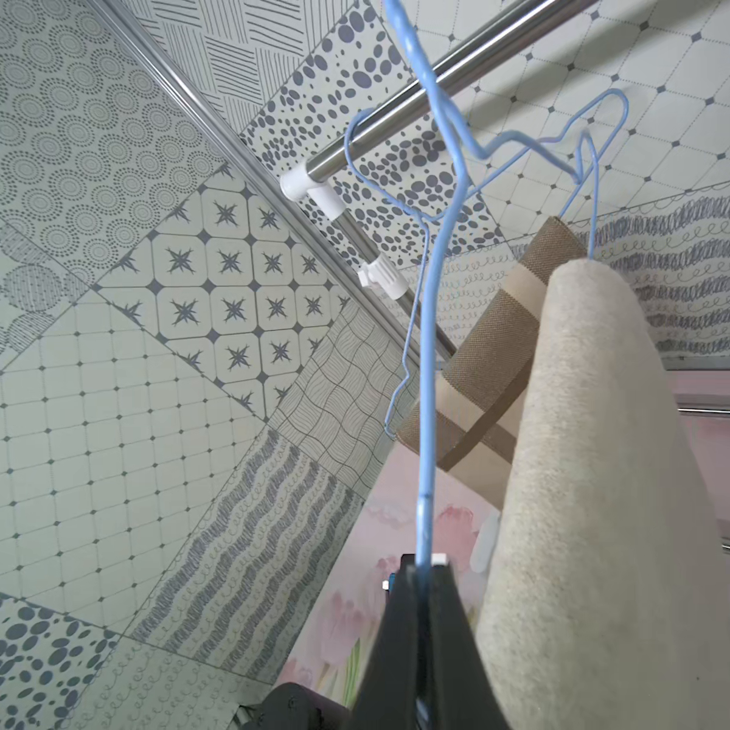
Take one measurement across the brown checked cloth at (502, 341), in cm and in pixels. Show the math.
Physical size: about 28.6 cm
Edge pixels: (457, 478), (539, 229)
Size in the image = sqrt((539 - 457)^2 + (478 - 229)^2) = 262 px
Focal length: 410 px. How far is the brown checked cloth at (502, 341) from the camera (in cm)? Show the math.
Distance from the camera = focal length * physical size / size in the image = 410 * 28.6 / 262 = 44.8 cm
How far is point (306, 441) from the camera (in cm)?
83.7
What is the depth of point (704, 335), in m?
0.59
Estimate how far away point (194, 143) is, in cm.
70.7
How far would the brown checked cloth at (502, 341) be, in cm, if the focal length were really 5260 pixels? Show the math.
Distance from the camera = focal length * physical size / size in the image = 5260 * 28.6 / 262 = 574.2 cm
